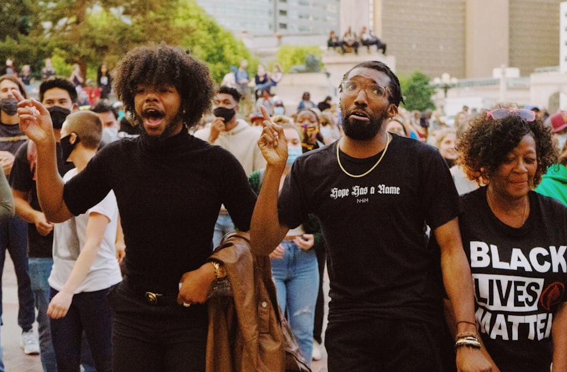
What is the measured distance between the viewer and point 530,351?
2932 millimetres

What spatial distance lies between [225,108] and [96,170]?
10.9 ft

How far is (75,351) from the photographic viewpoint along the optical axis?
13.9 ft

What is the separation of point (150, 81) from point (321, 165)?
0.77 m

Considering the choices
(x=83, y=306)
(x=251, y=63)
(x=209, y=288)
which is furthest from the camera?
(x=251, y=63)

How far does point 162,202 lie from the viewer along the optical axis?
9.63 feet

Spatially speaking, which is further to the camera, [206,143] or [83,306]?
[83,306]

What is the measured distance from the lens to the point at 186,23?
5721 centimetres

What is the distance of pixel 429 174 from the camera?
2.90 m

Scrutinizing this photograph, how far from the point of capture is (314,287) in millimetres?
5244

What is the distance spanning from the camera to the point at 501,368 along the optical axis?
2.92 m

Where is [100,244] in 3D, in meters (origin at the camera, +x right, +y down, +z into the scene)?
(-1.06, 0.34, 4.32)

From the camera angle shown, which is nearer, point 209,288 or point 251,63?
point 209,288

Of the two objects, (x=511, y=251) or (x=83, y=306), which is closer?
(x=511, y=251)

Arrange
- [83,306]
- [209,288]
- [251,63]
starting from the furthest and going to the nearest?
[251,63]
[83,306]
[209,288]

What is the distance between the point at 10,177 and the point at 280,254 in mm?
2270

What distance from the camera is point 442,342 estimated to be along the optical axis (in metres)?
3.01

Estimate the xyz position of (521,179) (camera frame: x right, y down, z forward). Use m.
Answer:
(0.95, -0.03, 3.02)

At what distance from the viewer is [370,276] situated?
2861 millimetres

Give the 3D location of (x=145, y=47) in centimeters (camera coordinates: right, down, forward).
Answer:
(-60, -60, 325)

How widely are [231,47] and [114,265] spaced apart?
6257 centimetres

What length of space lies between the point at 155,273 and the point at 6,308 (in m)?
5.46

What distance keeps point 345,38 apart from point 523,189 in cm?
3862
